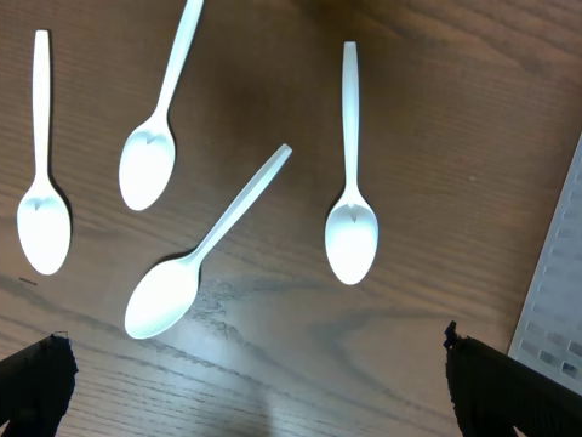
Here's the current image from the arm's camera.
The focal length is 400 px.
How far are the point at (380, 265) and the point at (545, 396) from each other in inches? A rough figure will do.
about 9 in
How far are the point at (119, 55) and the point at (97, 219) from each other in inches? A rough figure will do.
about 5 in
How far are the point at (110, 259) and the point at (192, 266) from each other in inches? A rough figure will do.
about 2 in
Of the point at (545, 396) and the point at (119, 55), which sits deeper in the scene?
the point at (119, 55)
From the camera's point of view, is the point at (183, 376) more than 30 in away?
no
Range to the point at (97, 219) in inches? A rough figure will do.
about 11 in
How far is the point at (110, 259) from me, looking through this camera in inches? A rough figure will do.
about 11 in
